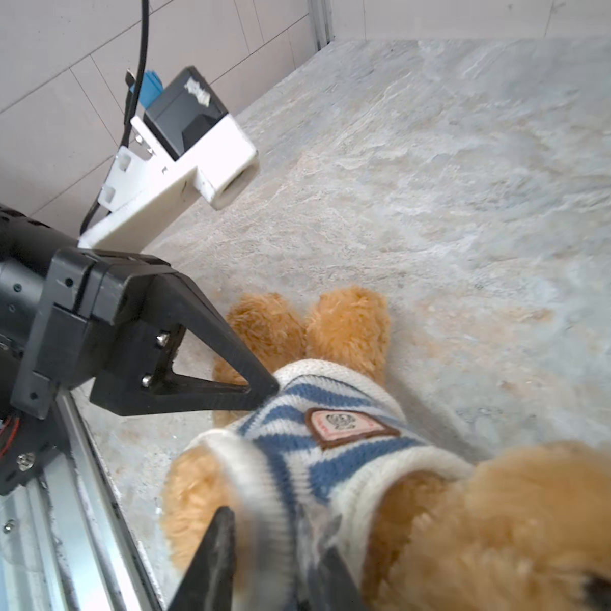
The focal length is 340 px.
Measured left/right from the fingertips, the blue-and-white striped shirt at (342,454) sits 3 cm right.
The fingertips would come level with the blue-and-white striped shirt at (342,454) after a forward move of 2 cm.
